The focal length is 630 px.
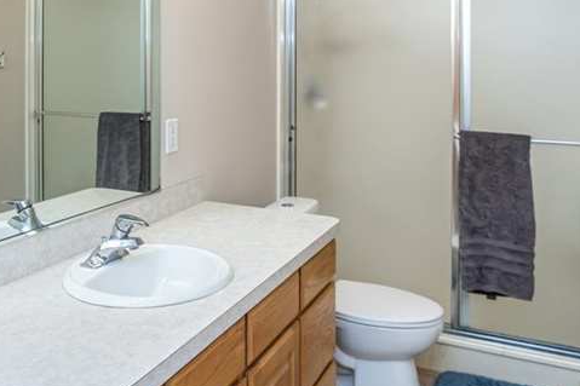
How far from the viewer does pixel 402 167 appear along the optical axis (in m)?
3.05

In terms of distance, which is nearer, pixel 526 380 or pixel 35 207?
pixel 35 207

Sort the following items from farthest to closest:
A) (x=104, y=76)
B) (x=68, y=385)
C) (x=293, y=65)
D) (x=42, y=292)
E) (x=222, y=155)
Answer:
(x=293, y=65), (x=222, y=155), (x=104, y=76), (x=42, y=292), (x=68, y=385)

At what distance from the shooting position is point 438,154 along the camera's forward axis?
2.99m

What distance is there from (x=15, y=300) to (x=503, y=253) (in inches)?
84.7

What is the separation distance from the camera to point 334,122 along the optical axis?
312 cm

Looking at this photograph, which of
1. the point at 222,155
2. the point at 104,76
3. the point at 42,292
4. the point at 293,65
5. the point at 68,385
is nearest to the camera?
the point at 68,385

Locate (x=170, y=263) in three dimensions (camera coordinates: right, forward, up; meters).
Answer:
(-0.34, 1.74, -0.19)

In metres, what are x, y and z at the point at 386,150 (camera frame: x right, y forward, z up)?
(0.44, 3.07, 0.21)

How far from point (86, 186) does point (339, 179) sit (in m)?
1.60

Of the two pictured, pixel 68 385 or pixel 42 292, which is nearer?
pixel 68 385

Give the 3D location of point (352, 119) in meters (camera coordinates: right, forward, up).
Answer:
(0.29, 3.10, 0.36)

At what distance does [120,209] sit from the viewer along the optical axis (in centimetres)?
192

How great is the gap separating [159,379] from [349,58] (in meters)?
2.23

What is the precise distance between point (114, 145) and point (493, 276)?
1.81 meters

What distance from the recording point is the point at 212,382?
1.34 meters

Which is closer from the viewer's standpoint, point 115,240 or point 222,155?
point 115,240

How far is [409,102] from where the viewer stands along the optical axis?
9.84 feet

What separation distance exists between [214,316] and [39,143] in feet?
2.17

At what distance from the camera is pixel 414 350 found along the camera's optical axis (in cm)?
251

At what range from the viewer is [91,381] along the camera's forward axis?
3.38 ft

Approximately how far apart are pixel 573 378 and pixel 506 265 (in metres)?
0.51

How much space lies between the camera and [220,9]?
8.12 ft
